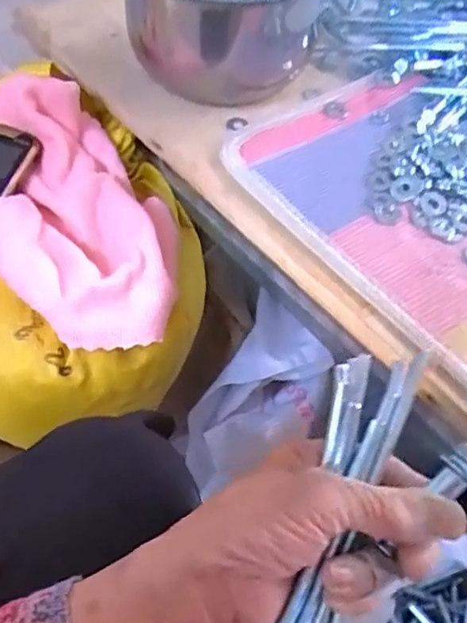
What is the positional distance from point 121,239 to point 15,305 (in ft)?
0.306

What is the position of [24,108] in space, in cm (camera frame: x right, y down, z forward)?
(-16.4, -15.8, 49.4)

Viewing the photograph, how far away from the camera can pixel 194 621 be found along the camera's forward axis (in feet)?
0.828

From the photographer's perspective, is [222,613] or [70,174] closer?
[222,613]

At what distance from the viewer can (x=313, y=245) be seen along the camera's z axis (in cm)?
42.3

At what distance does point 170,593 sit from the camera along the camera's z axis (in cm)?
25.2

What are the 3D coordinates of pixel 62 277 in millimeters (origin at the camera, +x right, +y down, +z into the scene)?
(-126, -24, 452)

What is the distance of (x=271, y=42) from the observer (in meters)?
0.512

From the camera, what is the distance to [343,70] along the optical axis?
1.953 ft

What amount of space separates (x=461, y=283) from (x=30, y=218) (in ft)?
1.037

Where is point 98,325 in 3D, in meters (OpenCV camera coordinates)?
(-0.098, 0.011, 0.444)

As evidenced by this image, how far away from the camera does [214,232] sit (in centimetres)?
55.8

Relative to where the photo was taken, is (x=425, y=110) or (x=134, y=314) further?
(x=425, y=110)

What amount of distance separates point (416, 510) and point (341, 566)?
3.9 centimetres

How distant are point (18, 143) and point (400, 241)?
0.303 metres

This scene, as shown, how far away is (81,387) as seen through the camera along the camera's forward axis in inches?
18.27

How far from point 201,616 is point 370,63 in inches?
20.01

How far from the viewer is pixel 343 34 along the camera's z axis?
63.1 cm

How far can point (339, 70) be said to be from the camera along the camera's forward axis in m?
0.595

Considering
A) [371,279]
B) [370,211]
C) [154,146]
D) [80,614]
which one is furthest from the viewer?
[154,146]

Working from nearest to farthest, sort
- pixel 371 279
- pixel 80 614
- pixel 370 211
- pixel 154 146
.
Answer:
pixel 80 614 < pixel 371 279 < pixel 370 211 < pixel 154 146

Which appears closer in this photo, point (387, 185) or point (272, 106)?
point (387, 185)

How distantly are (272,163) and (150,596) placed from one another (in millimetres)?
322
